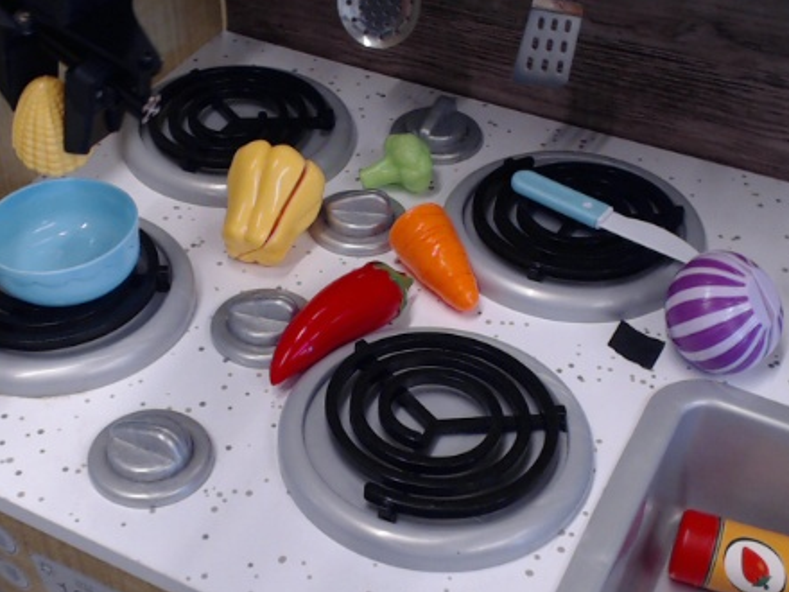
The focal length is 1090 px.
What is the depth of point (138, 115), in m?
0.441
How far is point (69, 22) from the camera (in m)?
0.423
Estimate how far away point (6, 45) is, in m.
0.454
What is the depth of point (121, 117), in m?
0.475
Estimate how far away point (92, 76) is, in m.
0.433
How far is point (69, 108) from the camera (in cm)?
45.2
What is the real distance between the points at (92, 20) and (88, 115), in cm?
3.8
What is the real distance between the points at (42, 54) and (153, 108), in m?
0.072
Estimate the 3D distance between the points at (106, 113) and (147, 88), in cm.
4.5
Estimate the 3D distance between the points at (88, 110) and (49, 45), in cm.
3.3
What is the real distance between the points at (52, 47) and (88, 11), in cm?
2.8
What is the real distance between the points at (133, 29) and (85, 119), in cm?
4.3
